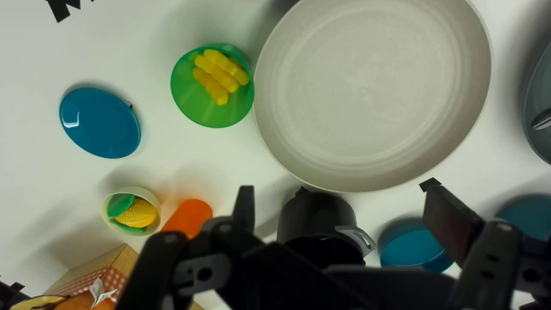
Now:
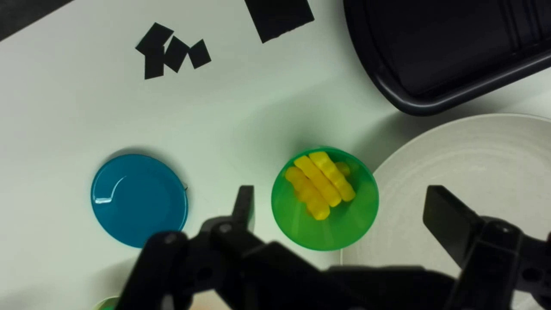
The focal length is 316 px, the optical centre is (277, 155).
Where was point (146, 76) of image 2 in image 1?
[58, 18]
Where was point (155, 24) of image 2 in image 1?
out of view
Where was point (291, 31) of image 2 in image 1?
out of view
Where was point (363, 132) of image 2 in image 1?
[252, 21]
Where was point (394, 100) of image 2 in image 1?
out of view
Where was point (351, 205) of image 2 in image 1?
[249, 86]
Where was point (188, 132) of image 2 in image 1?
[112, 58]
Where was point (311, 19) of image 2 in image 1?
out of view
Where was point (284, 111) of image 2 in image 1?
[180, 19]
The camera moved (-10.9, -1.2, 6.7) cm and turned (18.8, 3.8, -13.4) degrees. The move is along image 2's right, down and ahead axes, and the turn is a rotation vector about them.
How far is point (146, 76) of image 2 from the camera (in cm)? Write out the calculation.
Match in image 1: (58, 18)
Lens distortion: small
Corrected for the turn = (58, 18) rotated by (-18.8, -3.8, 13.4) degrees = (75, 80)
Shift in x = 75 - 146 = -71 px
Pixels from centre = 75 - 277 = -202 px
Depth = (focal length * move right - pixels from centre * move ahead) / shift = (316 * (-10.9) - (-202) * 6.7) / (-71) = (-3444.4 - (-1353.4)) / (-71) = -2091 / (-71) = 29.5 cm
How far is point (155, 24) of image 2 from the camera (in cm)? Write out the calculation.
Match in image 1: out of view, so can't triangulate
Estimated depth: about 28.3 cm
